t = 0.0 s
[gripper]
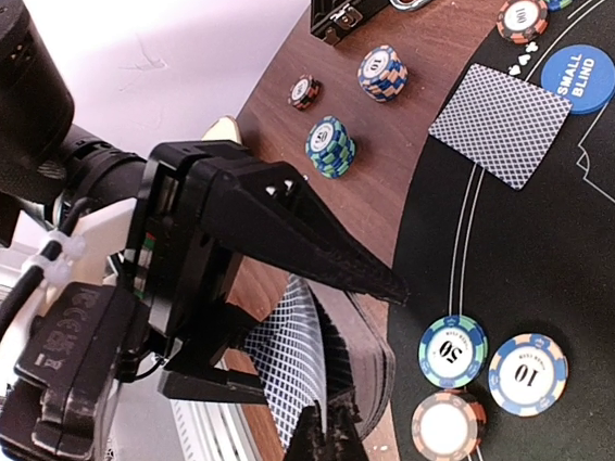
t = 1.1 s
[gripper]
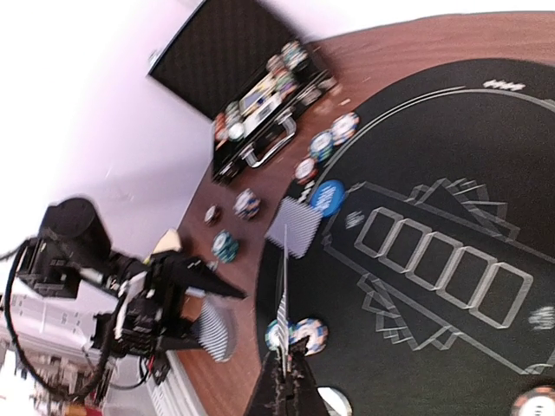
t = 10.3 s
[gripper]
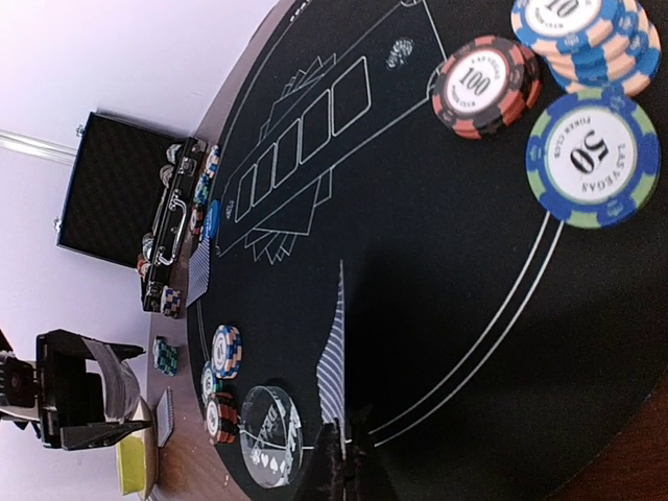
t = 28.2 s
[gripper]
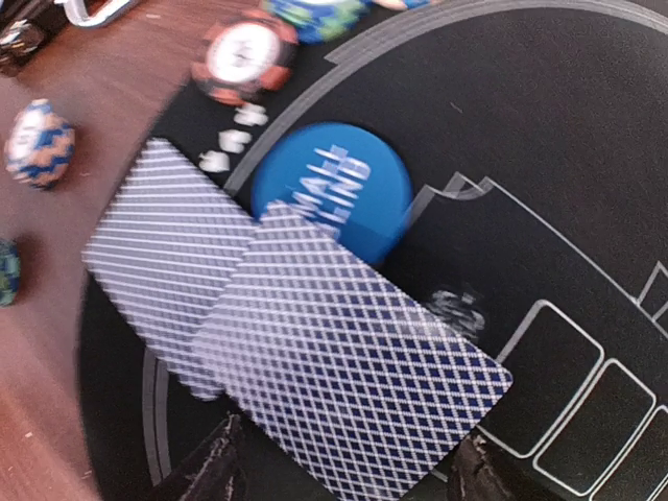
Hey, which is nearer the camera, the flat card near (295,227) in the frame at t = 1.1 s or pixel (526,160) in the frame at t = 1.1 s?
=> Pixel (526,160) in the frame at t = 1.1 s.
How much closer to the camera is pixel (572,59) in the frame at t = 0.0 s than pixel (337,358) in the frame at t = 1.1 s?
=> 0.104 m.
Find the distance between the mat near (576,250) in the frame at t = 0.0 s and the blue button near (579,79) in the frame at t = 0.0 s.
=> 0.099 m.
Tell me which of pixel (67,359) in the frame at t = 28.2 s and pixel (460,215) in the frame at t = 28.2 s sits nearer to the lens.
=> Pixel (460,215) in the frame at t = 28.2 s.
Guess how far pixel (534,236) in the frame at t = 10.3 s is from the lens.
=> 0.093 m.
